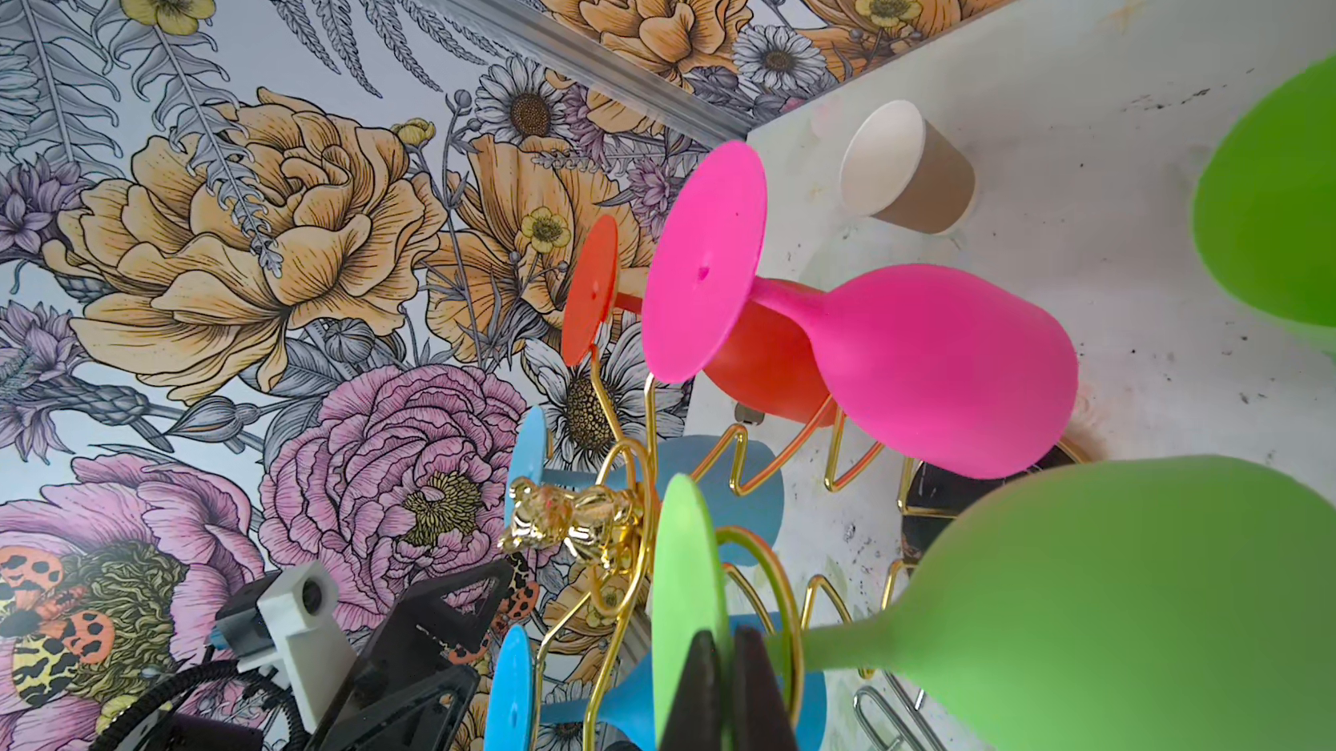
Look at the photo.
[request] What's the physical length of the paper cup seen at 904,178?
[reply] roughly 0.109 meters
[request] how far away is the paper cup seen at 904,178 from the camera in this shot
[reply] roughly 0.408 meters
